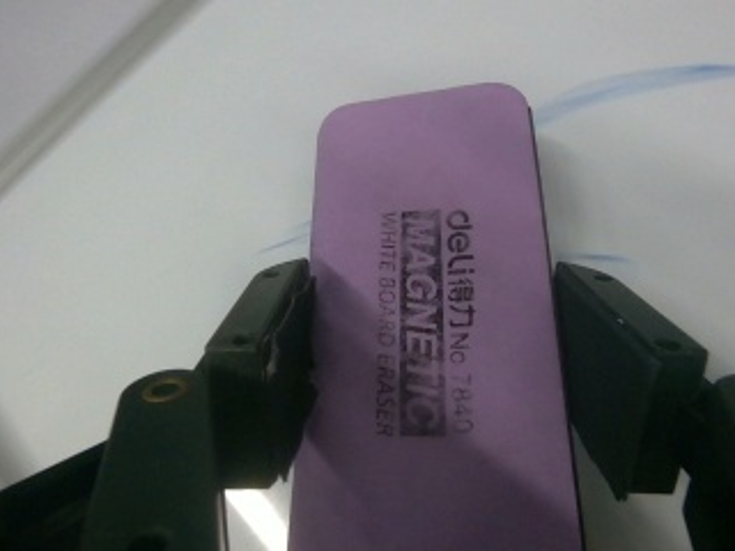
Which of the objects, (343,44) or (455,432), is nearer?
(455,432)

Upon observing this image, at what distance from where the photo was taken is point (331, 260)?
0.307 feet

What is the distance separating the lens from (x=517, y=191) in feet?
0.29

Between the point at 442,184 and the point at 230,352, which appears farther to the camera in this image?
the point at 442,184

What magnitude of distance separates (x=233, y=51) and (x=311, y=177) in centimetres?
6.8

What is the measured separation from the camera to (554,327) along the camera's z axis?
3.15 inches

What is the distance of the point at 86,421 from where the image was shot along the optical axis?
0.14m

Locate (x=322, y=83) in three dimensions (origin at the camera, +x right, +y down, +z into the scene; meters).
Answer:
(-0.015, -0.064, 0.167)

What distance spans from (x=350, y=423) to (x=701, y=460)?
0.05m

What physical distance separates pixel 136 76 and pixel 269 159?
0.07 m

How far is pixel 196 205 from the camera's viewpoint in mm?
161

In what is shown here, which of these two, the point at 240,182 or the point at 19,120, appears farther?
the point at 19,120

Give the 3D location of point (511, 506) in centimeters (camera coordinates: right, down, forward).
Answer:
(2.1, 3.4, 7.2)

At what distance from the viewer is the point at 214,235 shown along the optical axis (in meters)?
0.15

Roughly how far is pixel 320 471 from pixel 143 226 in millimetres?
115

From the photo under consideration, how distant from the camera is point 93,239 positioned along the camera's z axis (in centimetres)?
16.7

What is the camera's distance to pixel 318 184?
3.96 inches

